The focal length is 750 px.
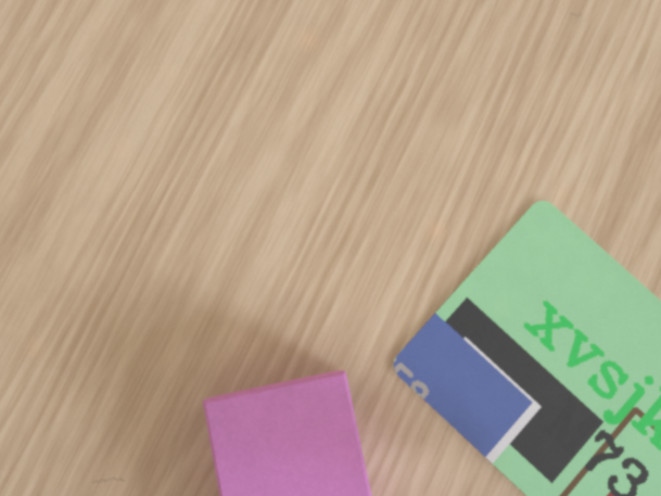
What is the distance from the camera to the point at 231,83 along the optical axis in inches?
6.99

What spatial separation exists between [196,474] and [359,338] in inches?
1.84

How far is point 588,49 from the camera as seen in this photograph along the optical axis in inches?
7.25

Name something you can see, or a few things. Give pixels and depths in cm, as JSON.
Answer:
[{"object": "card", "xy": [586, 380], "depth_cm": 17.1}]

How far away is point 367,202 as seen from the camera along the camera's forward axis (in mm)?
175

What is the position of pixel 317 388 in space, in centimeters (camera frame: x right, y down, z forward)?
(-0.3, 2.8, 15.3)

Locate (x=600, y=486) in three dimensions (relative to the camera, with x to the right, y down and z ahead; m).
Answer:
(0.060, 0.053, 0.168)

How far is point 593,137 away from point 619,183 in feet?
0.041

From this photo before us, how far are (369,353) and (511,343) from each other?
32 mm

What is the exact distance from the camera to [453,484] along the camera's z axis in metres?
0.167

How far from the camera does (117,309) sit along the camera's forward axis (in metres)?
0.168

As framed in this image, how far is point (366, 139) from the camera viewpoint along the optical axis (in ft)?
0.583

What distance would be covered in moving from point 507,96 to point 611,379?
0.230 ft

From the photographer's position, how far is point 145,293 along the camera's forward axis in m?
0.169

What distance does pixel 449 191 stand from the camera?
0.580 feet
